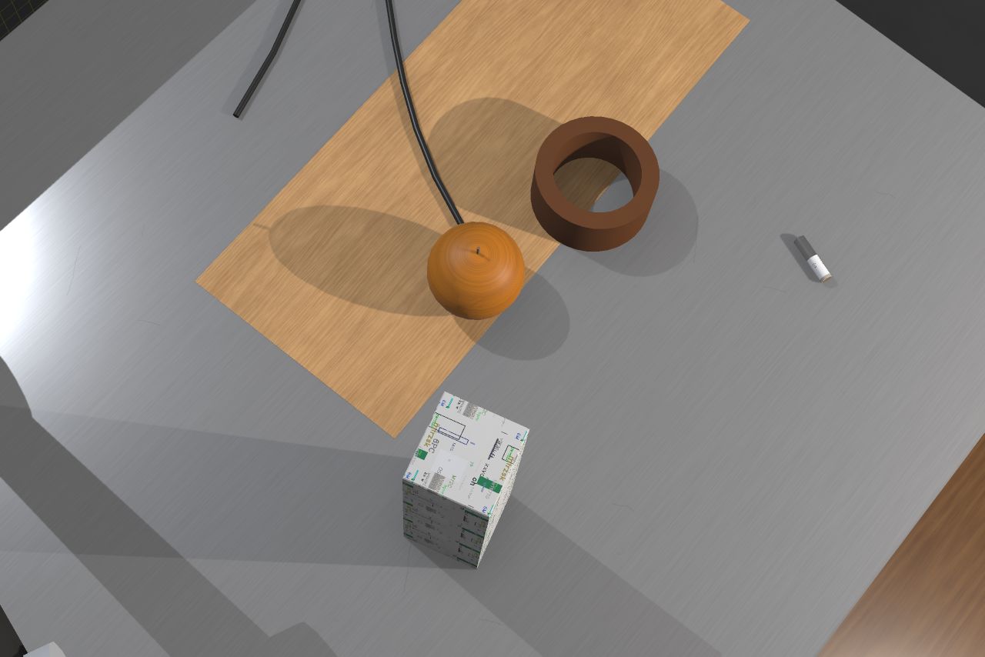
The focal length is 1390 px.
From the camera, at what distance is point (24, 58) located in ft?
4.06

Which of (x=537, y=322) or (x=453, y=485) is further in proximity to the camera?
(x=537, y=322)

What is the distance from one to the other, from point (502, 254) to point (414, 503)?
23.9cm

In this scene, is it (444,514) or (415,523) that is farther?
(415,523)

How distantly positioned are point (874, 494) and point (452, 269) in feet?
1.29

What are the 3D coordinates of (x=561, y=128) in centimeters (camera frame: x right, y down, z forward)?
(5.9, -17.1, 118.9)

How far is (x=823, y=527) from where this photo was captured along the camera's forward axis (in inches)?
44.53

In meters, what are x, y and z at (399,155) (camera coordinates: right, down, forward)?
(-0.082, -0.153, 1.225)

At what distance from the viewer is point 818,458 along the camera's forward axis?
1151 mm

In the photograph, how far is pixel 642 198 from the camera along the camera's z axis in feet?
3.84

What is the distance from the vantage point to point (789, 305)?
1.20 m

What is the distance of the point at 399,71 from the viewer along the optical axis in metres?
1.25

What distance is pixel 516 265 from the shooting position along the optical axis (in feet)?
3.70

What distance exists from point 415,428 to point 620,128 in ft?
1.02

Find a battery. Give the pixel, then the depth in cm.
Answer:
(813, 258), 120.2 cm

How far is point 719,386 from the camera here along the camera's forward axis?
1.17 m

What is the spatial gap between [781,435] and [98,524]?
1.836 feet

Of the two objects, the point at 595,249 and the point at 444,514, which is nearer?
the point at 444,514
